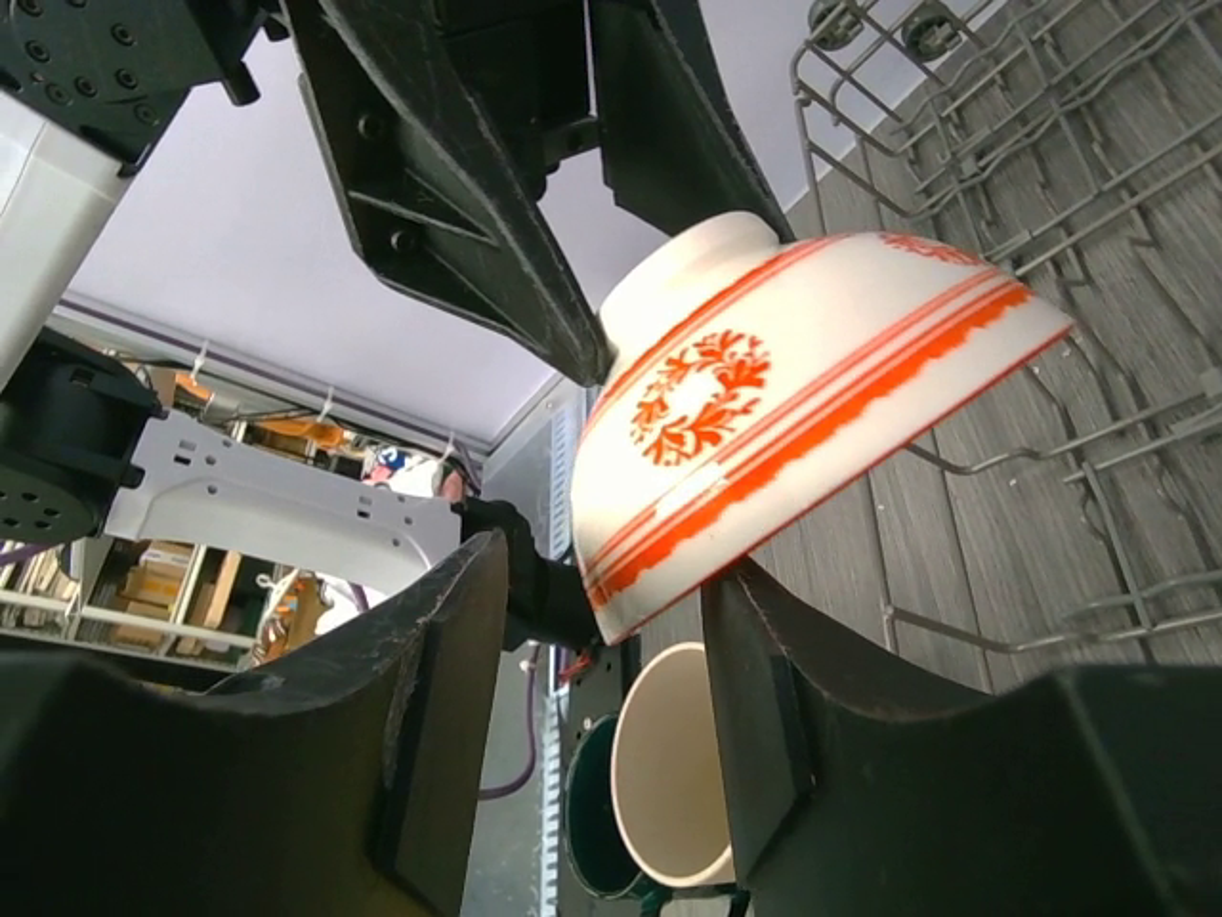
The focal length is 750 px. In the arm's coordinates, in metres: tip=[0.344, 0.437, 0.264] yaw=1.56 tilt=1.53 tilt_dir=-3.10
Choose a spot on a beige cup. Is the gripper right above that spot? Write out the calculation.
Beige cup: at (669, 793)
Where the gripper would land: (1138, 749)
Gap right in the picture ~ -0.148 m
Gap up in the picture ~ -0.004 m
Picture right, in the arm's axes = (cos(yaw), sin(yaw)) = (cos(1.56), sin(1.56)) = (0.011, 1.000)
Picture up, in the arm's axes = (-sin(yaw), cos(yaw)) = (-1.000, 0.011)
Move = gap right * picture right + gap up * picture up = -0.148 * (0.011, 1.000) + (-0.004) * (-1.000, 0.011) = (0.002, -0.148) m
Goal = tip + move = (0.344, 0.437) + (0.002, -0.148) = (0.346, 0.289) m
Distance to move = sqrt(0.002**2 + (-0.148)**2) = 0.148 m
Lined up (within 0.02 m)? 0.148 >= 0.02, so no
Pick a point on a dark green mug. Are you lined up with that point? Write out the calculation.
Dark green mug: at (608, 874)
Where the gripper would land: (1138, 749)
Gap right in the picture ~ -0.240 m
Gap up in the picture ~ -0.023 m
Picture right, in the arm's axes = (cos(yaw), sin(yaw)) = (cos(1.56), sin(1.56)) = (0.011, 1.000)
Picture up, in the arm's axes = (-sin(yaw), cos(yaw)) = (-1.000, 0.011)
Move = gap right * picture right + gap up * picture up = -0.240 * (0.011, 1.000) + (-0.023) * (-1.000, 0.011) = (0.020, -0.240) m
Goal = tip + move = (0.344, 0.437) + (0.020, -0.240) = (0.364, 0.197) m
Distance to move = sqrt(0.020**2 + (-0.240)**2) = 0.241 m
Lined up (within 0.02 m)? 0.241 >= 0.02, so no
